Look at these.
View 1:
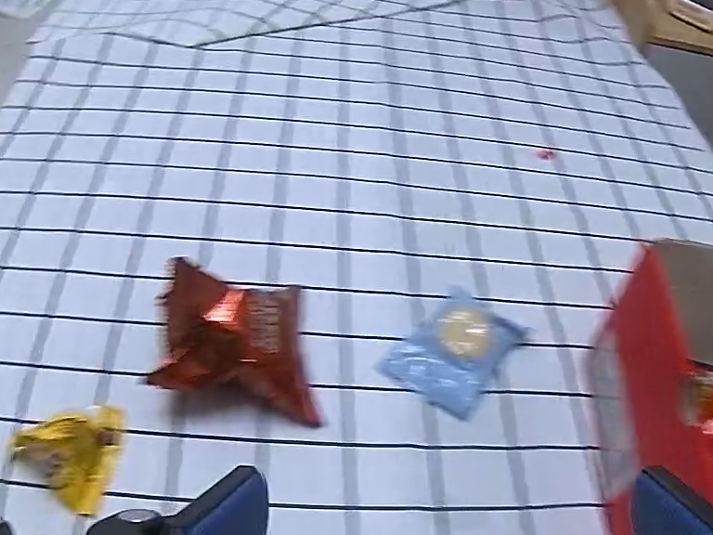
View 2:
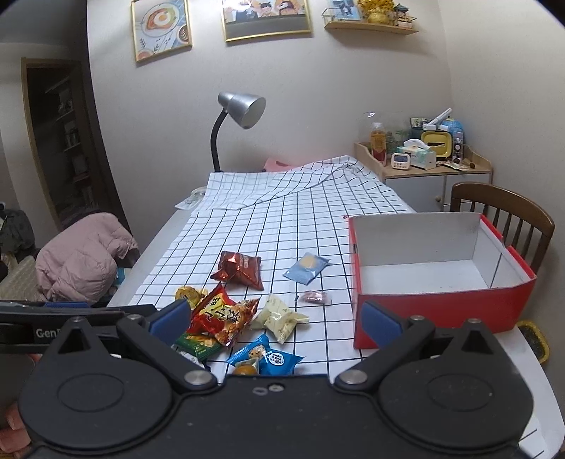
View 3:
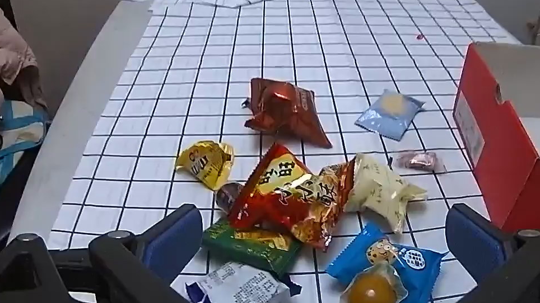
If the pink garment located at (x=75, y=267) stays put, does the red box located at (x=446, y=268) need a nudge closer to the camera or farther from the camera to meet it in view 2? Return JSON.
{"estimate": "farther"}
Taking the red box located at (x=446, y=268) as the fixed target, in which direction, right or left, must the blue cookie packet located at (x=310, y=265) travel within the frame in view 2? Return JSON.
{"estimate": "right"}
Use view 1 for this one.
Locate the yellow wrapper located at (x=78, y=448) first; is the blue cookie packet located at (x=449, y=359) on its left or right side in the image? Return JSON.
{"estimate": "right"}
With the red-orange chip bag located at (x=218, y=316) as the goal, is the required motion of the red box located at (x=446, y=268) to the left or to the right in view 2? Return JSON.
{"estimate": "left"}
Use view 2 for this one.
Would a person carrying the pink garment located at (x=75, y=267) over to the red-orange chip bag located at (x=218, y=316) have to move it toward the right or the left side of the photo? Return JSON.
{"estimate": "right"}
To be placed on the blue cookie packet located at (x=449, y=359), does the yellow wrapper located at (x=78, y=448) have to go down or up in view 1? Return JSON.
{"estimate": "up"}
